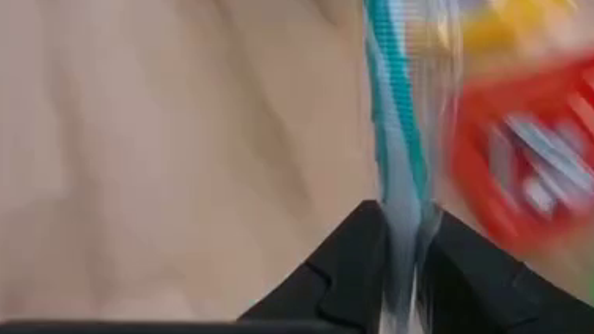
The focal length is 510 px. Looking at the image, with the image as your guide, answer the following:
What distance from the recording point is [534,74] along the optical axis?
1.155 feet

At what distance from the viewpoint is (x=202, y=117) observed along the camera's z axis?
0.370m

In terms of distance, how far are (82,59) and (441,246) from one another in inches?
14.41

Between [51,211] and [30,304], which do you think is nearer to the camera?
[30,304]

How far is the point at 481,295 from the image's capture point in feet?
0.211

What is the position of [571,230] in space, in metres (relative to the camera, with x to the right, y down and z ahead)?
(0.168, 0.040, 0.299)

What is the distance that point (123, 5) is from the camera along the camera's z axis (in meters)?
0.414

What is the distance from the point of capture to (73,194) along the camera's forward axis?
33.8cm

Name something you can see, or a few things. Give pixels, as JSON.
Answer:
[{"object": "slim toothbrush", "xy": [394, 82]}]

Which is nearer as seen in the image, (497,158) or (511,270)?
(511,270)

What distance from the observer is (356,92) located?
1.278ft

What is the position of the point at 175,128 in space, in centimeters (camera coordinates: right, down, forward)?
(-8.3, -2.7, 36.5)

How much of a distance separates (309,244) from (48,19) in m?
0.263

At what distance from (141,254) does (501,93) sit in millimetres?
264

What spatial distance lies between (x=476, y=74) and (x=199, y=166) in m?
0.232

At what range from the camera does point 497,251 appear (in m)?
0.077

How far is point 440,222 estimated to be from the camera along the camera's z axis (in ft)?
0.296

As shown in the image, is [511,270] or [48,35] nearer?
[511,270]
